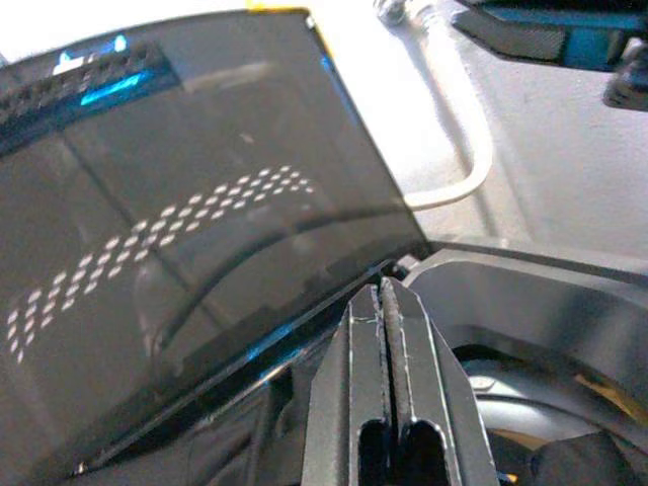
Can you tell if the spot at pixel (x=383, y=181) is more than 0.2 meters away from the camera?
Yes.
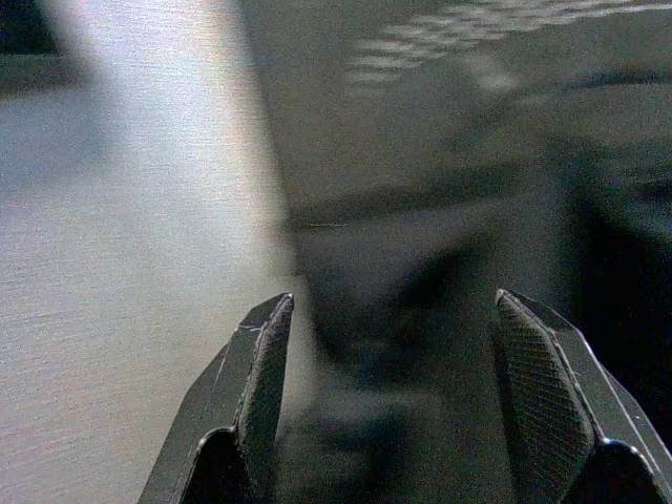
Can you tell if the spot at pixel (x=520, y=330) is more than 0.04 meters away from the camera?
Yes.
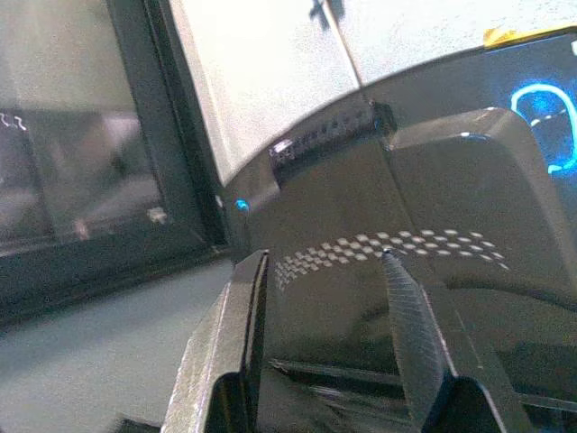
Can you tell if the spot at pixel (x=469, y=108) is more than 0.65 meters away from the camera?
No.
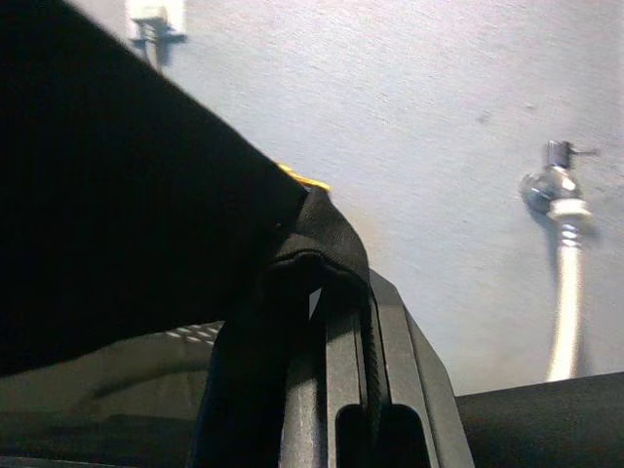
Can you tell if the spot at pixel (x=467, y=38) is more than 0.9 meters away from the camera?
No.
